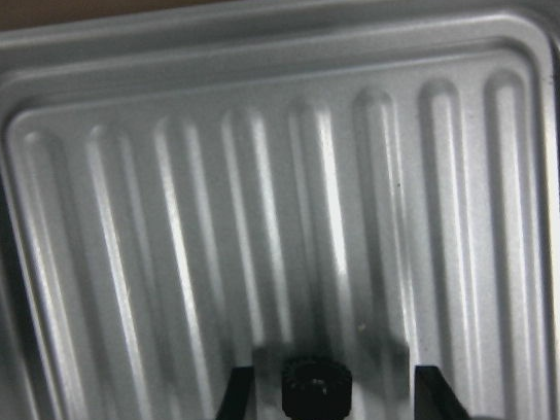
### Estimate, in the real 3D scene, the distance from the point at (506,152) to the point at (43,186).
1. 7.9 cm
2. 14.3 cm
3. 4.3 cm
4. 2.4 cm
2.

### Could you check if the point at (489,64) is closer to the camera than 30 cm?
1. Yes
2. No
1.

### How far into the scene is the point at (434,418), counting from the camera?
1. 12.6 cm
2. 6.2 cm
1.

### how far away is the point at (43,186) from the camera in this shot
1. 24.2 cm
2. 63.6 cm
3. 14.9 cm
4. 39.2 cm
3.

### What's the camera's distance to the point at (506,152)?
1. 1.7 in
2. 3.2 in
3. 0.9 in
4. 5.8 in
4.

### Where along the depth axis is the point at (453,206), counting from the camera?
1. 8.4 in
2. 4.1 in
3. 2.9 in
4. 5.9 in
4.

